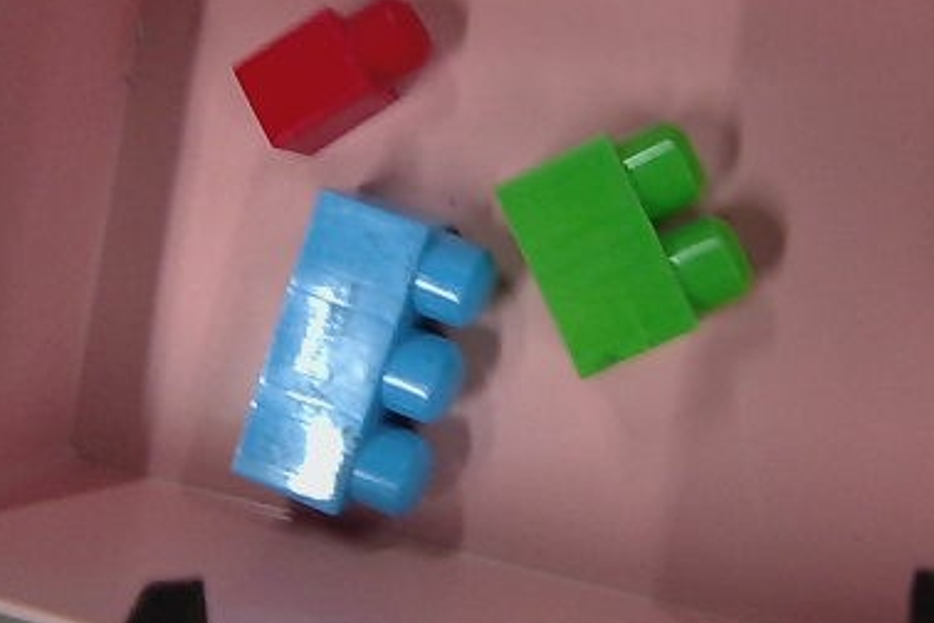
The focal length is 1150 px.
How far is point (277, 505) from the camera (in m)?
0.391
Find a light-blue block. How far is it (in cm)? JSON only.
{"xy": [354, 359], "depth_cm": 35.2}
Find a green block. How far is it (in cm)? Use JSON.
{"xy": [623, 283], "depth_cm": 33.4}
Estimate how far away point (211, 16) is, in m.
0.401
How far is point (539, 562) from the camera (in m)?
0.371
